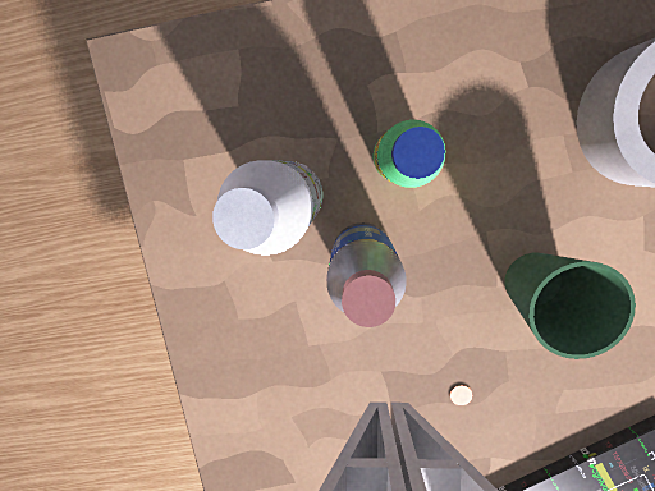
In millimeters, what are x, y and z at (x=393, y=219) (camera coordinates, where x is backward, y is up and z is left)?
(-356, 22, -56)

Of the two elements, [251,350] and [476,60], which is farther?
[251,350]

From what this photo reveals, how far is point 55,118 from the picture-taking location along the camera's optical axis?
1159 millimetres

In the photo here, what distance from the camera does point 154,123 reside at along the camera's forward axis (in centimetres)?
35.2

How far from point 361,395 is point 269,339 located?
0.327 ft

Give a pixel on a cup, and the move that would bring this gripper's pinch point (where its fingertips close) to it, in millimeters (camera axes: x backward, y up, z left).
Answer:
[571, 303], offset (-237, -2, -180)

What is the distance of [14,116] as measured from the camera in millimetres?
1164

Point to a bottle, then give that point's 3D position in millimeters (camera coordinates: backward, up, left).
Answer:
(365, 270), at (-243, -14, -22)

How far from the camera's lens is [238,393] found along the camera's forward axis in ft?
1.30

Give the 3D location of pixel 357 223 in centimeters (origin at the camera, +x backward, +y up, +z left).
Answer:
(-35.8, 1.9, -2.6)

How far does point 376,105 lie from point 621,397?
0.33 m

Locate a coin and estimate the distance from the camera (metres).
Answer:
[461, 394], 0.381 metres

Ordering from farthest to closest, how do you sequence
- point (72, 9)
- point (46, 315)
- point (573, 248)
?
1. point (46, 315)
2. point (72, 9)
3. point (573, 248)

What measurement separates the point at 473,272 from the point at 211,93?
26.5 centimetres

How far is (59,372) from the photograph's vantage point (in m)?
1.31

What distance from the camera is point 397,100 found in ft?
1.11

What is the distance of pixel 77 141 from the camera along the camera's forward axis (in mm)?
1168

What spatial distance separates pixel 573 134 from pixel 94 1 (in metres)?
1.23

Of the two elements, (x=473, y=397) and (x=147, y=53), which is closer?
(x=147, y=53)

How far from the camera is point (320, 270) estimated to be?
0.37m
